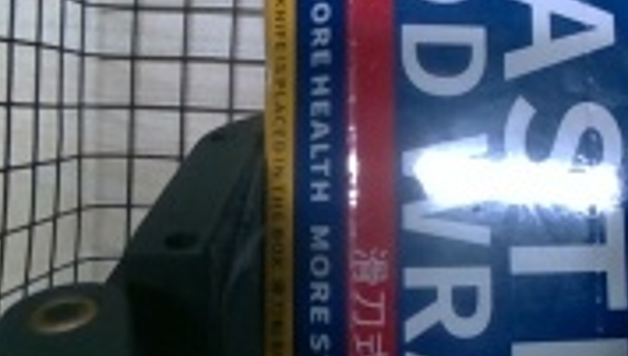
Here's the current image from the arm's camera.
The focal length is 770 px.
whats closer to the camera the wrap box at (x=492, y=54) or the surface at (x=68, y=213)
The wrap box at (x=492, y=54).
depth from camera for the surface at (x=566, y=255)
8.1 centimetres.
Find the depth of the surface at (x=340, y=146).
8.2 centimetres.
